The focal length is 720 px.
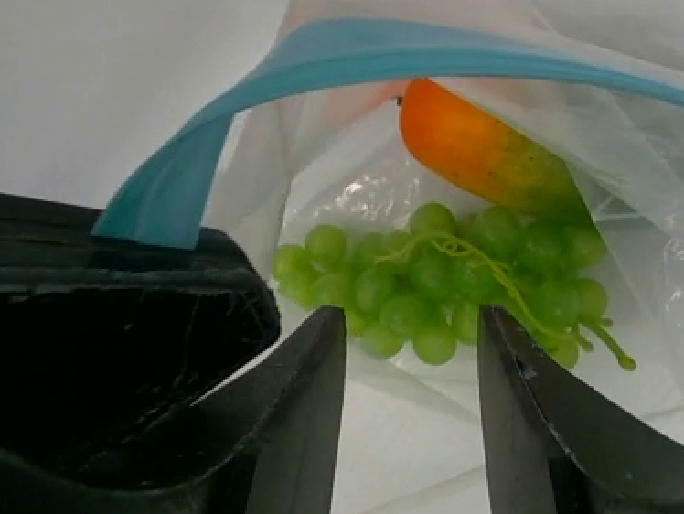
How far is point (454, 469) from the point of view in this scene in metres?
0.323

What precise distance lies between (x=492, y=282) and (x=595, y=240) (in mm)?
47

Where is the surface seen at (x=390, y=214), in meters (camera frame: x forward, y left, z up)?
(0.320, -0.022, 0.019)

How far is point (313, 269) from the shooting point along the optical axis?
0.322m

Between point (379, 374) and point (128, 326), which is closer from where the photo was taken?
point (128, 326)

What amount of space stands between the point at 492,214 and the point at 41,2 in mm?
250

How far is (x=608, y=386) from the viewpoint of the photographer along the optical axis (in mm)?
297

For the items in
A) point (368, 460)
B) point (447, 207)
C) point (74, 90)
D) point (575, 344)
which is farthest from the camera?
point (74, 90)

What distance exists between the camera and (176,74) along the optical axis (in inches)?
13.61

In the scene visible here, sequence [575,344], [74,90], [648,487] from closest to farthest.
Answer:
[648,487]
[575,344]
[74,90]

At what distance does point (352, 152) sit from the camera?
0.322 meters

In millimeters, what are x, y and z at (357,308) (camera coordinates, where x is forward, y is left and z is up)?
(303, -7, -21)

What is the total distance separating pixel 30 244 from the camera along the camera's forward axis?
0.261 ft

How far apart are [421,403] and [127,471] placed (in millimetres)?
262

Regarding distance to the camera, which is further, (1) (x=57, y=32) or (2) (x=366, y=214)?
(1) (x=57, y=32)

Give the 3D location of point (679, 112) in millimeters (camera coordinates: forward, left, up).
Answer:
(268, -134, 57)

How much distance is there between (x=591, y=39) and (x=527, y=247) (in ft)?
0.315

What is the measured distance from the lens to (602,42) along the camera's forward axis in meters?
0.285

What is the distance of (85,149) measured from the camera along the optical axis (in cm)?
36.5

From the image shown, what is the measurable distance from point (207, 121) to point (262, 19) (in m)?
0.268

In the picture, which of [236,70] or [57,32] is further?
[57,32]

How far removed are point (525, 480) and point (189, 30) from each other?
12.03 inches

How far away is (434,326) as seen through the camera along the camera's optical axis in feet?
0.944
